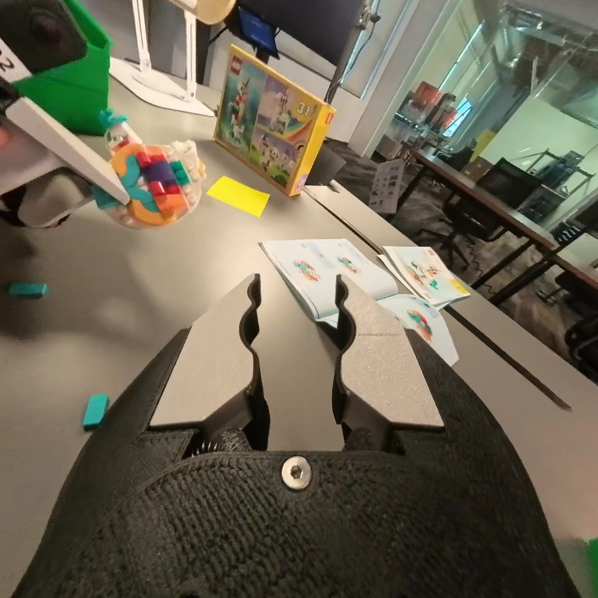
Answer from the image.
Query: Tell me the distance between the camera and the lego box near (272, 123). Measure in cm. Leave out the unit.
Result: 40.5
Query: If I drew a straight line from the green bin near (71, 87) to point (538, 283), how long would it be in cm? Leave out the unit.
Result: 539.8
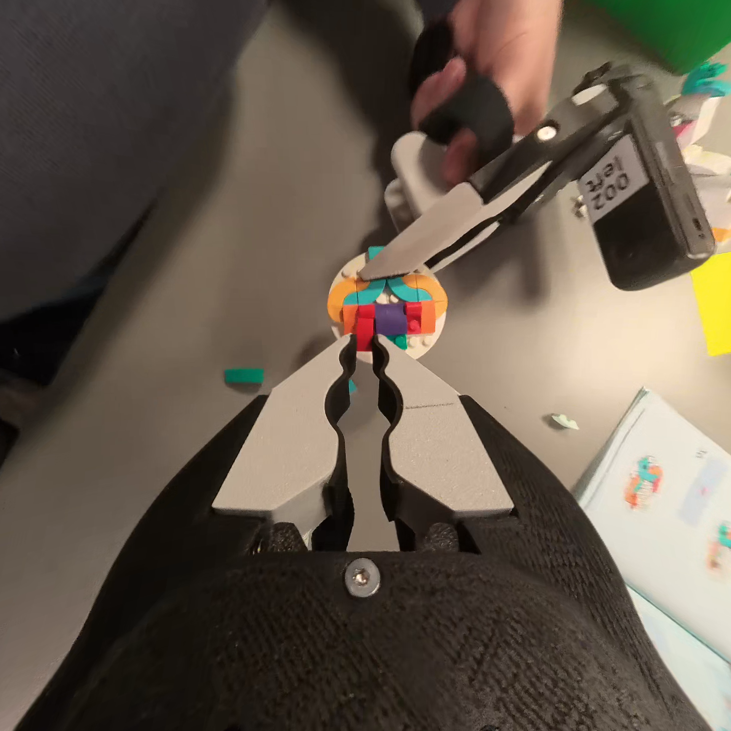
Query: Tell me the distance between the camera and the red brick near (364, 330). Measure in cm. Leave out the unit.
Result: 14.7
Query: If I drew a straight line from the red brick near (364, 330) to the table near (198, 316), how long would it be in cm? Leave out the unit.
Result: 12.0
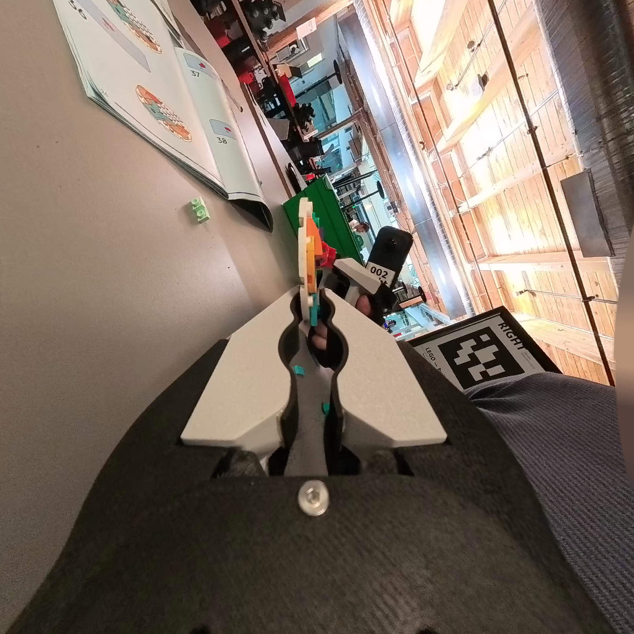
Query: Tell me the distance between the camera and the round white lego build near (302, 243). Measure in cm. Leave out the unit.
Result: 11.0
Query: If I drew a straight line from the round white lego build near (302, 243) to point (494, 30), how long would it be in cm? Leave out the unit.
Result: 525.8
